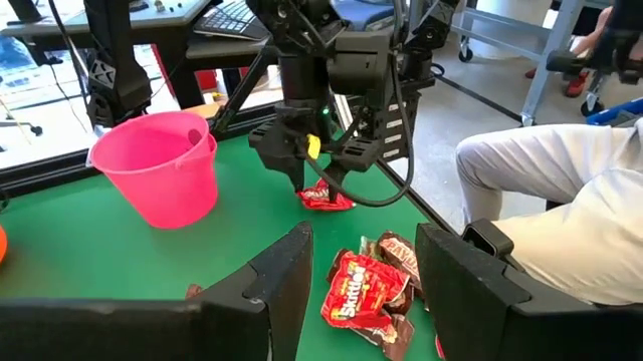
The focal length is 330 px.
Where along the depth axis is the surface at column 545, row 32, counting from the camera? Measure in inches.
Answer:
The depth is 82.3 in.
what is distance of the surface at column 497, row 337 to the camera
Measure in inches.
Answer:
The depth is 2.3 in.
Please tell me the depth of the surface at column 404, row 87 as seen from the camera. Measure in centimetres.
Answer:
Its depth is about 72.6 cm.
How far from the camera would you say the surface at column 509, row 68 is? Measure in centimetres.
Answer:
Estimated at 268.4 cm.
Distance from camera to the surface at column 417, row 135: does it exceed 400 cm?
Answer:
No.
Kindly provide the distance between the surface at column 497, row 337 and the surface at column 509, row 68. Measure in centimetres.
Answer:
~318.7 cm
